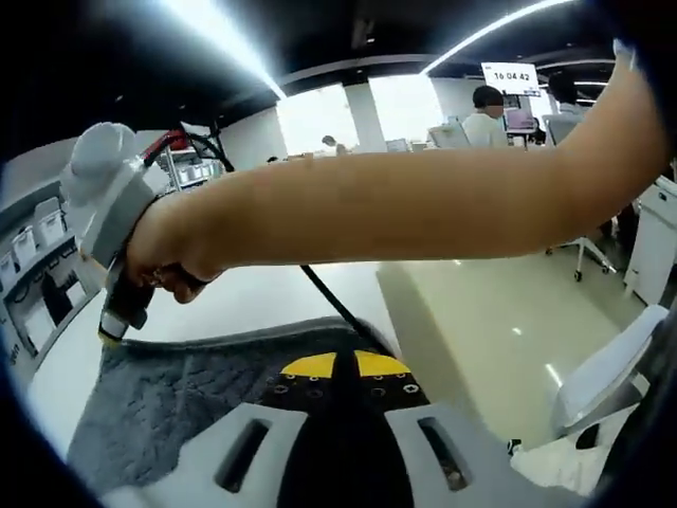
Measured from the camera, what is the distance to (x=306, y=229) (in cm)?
9.2

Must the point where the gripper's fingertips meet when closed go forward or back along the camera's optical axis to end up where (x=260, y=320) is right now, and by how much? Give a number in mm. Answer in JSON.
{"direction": "forward", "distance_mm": 68}

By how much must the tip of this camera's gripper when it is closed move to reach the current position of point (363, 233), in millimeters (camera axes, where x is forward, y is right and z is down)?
(-32, 11, -59)

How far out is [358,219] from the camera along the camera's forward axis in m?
0.090

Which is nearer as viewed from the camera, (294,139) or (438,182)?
(438,182)

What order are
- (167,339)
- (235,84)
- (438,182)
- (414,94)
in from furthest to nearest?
(414,94) > (235,84) > (167,339) > (438,182)

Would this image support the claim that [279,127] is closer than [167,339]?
No

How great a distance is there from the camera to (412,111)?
4.645 m

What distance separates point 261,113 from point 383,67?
315.2 cm

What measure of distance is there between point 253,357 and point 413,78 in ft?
20.978

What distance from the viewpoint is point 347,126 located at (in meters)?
4.790

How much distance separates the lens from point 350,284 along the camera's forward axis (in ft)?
0.725

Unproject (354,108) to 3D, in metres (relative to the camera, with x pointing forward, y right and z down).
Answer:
(4.615, 0.293, -3.462)

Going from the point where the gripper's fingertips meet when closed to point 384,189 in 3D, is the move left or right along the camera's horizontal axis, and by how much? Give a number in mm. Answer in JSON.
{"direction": "right", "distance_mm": 19}

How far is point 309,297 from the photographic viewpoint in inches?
8.31

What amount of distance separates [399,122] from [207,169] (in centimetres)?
448.9

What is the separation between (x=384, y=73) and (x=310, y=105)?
6.651 ft

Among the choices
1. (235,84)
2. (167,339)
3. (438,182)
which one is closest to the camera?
(438,182)

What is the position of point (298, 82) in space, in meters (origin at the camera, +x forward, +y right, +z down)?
(3.979, -0.996, -3.881)

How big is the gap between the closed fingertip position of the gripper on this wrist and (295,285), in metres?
0.125

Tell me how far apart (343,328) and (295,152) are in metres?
5.515

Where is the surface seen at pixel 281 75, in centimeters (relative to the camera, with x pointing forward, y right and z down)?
(350.5, -126.8, -369.5)

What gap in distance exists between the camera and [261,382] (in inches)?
4.78

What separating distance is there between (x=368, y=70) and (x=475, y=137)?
4.556 meters

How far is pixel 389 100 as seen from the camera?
4.534 meters

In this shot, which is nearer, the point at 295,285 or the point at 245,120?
the point at 295,285

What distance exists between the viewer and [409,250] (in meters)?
0.097
